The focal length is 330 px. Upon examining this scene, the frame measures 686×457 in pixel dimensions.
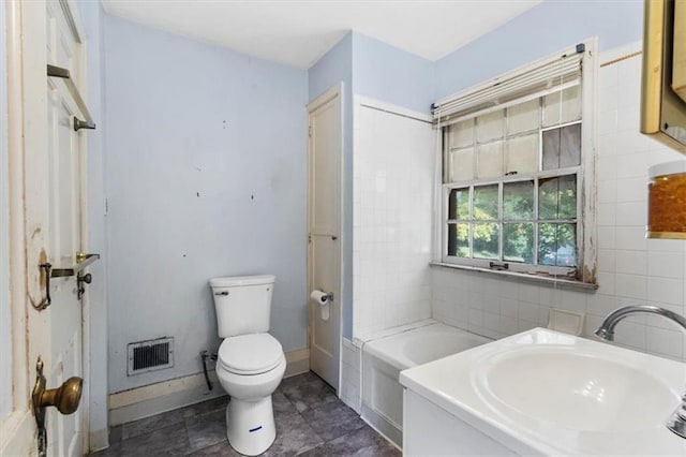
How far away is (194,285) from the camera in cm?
219

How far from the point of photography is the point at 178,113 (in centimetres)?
214

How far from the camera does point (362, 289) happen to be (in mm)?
2207

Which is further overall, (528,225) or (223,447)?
(528,225)

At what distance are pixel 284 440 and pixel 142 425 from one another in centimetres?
87

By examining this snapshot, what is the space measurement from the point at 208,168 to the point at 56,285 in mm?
1316

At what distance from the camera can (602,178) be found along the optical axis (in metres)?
1.65

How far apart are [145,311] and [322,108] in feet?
5.89

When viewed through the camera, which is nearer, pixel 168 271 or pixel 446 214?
pixel 168 271

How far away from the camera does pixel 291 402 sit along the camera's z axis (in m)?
2.16

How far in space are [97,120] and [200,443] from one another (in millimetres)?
1772

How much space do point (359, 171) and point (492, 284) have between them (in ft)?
3.71

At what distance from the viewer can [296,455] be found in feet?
5.52

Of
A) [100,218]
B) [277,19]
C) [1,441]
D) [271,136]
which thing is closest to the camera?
[1,441]

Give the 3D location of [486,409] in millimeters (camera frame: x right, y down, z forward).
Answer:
(338, 426, 782)

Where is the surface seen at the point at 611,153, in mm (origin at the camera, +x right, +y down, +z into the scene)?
(1311, -364, 1617)

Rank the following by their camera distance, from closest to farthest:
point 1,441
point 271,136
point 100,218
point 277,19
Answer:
point 1,441 → point 100,218 → point 277,19 → point 271,136

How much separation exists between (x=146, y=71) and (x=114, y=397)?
1969 millimetres

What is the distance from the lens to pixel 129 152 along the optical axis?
1995mm

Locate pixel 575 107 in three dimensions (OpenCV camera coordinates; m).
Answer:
(1.26, -0.66, 1.80)

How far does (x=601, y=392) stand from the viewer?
3.35 feet

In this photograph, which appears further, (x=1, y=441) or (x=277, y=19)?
(x=277, y=19)

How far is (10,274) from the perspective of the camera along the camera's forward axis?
1.52ft
